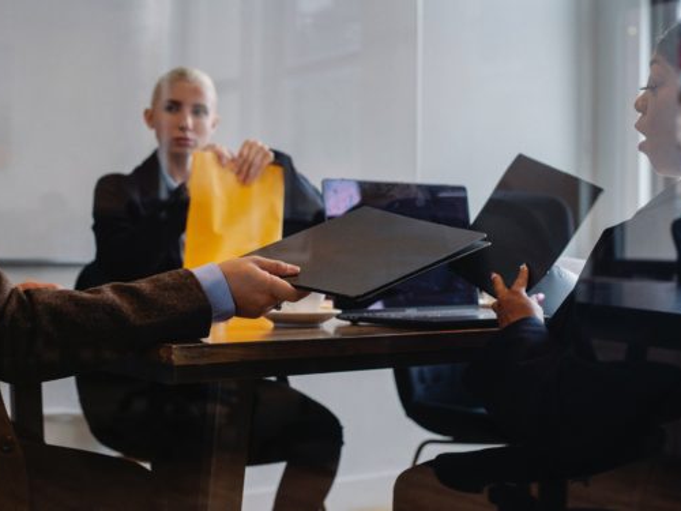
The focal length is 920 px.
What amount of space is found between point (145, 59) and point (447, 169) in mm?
737

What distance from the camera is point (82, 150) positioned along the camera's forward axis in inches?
78.5

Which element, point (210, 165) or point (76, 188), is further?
point (76, 188)

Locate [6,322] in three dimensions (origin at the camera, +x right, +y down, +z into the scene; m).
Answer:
(-0.38, 0.07, 1.02)

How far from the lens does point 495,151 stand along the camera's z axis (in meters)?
1.72

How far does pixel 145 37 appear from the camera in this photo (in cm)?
204

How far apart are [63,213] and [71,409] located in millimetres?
443

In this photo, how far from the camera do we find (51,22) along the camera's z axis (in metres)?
1.89

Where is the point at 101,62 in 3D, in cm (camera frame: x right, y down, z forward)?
(-52, -42, 200)

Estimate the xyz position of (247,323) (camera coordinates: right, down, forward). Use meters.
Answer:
(-0.13, 0.10, 1.32)

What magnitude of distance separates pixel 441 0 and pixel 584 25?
0.34 metres

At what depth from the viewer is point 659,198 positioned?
1.25 metres

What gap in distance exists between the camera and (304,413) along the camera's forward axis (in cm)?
173

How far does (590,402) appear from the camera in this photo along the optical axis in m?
1.21

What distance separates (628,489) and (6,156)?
4.42 ft

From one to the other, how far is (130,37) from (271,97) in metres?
0.35

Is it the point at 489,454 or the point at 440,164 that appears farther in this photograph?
the point at 440,164

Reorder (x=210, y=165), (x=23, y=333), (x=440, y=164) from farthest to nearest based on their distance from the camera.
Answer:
(x=440, y=164) → (x=210, y=165) → (x=23, y=333)

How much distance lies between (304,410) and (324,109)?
29.8 inches

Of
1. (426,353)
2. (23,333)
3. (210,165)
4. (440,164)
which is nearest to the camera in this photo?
(23,333)

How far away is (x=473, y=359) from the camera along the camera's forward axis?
4.30 ft

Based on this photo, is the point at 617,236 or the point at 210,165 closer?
the point at 617,236

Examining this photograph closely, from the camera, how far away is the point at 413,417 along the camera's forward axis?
5.88 feet
